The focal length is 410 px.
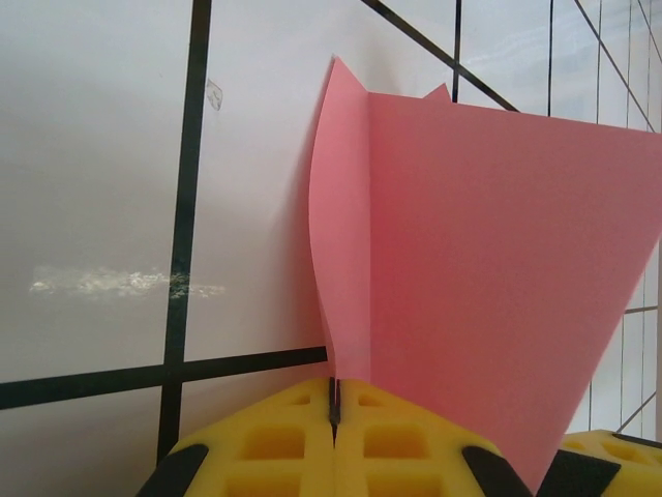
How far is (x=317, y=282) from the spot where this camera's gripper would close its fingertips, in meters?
0.03

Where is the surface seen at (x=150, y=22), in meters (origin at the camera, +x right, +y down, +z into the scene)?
(-0.033, -0.042, 0.075)

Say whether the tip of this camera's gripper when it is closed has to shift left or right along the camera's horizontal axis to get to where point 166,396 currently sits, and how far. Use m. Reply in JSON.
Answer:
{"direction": "left", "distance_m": 0.032}

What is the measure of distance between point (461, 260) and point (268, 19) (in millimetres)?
73

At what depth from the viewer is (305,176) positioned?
101 mm

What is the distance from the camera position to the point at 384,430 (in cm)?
7.1

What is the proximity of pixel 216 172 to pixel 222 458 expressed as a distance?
2.09 inches

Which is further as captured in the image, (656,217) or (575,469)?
(575,469)

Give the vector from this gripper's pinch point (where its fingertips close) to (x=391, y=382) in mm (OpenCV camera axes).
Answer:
(15, 1, 14)

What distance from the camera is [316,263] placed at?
0.10 m

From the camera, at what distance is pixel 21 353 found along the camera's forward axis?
6.2cm

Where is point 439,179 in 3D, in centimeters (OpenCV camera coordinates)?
(2.8, -1.8, 10.3)

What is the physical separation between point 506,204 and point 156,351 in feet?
0.27

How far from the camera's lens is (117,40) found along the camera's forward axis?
0.232 ft

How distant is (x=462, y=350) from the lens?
0.332 feet

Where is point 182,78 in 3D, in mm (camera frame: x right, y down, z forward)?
(-29, -34, 79)

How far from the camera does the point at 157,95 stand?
0.249 feet

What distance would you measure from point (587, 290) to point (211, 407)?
8.6cm

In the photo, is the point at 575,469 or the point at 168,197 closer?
the point at 168,197

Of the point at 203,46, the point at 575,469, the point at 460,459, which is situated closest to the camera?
the point at 460,459

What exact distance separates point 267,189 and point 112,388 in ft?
0.16

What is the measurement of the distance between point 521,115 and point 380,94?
3.7 cm

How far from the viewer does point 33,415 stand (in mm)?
63

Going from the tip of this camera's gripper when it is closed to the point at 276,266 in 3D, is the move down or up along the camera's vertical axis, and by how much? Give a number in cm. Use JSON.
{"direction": "up", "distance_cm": 3.1}

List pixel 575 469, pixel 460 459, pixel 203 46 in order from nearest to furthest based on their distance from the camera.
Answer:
pixel 460 459 < pixel 203 46 < pixel 575 469

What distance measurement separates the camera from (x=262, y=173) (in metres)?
0.09
